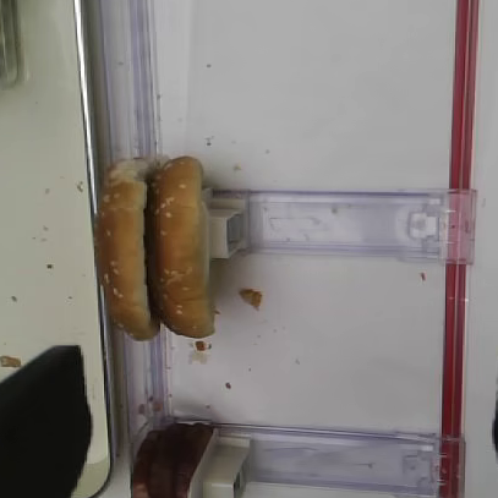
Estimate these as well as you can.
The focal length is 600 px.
**Question:** You're looking through the wrist camera. How would you move to aim straight at the dark meat patties at (x=171, y=485)? Use centimeters. No need to be exact.
**Answer:** 6 cm to the left / 15 cm down

**Question:** How far forward, along the gripper's axis, is the dark meat patties at (x=171, y=485) from the tips of the jaws? Use centimeters. No need to be exact.
**Answer:** 13 cm

